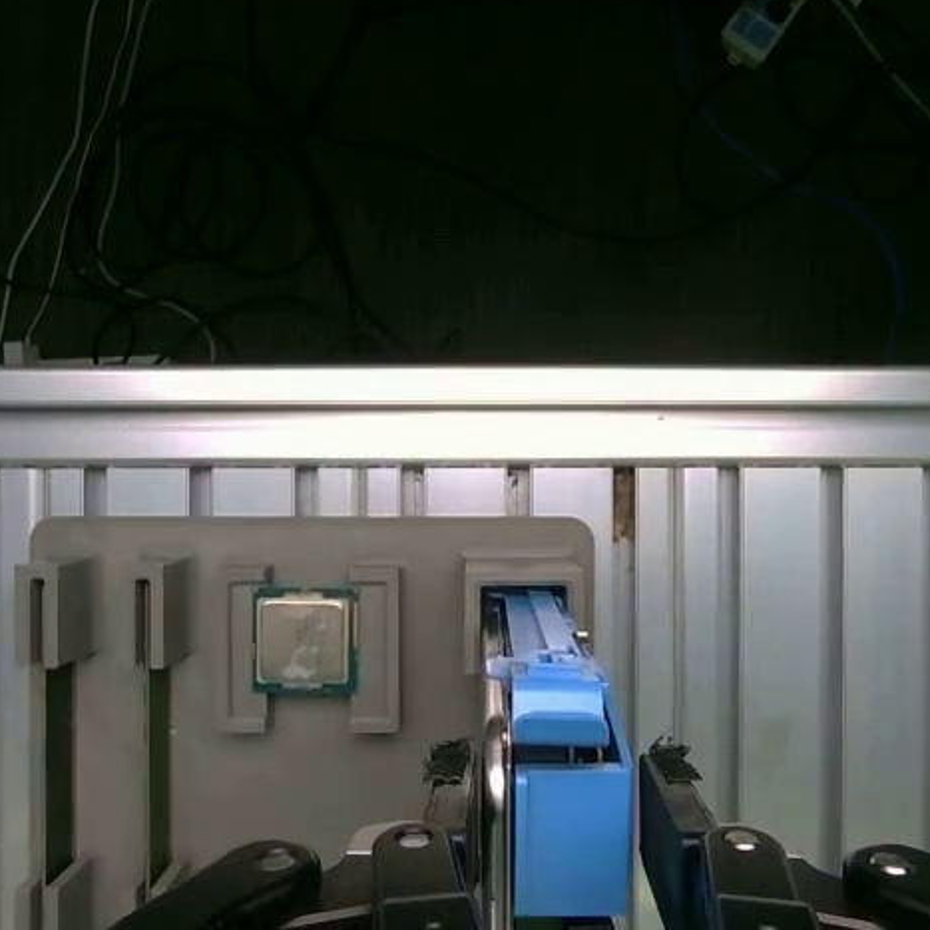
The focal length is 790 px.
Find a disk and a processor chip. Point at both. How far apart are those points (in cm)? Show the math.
Disk: pixel (562, 741), depth ≈ 13.6 cm
Processor chip: pixel (303, 636), depth ≈ 27.6 cm
Difference across the image ≈ 8.0 cm
Depth difference = 27.6 - 13.6 = 14.0 cm
Total distance = √(difference across the image² + depth difference²) = √(8.0² + 14.0²) = 16.1 cm
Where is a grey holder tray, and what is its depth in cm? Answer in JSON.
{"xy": [122, 769], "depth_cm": 28.5}
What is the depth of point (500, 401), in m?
0.297
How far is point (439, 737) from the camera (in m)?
0.288
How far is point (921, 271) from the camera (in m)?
1.137
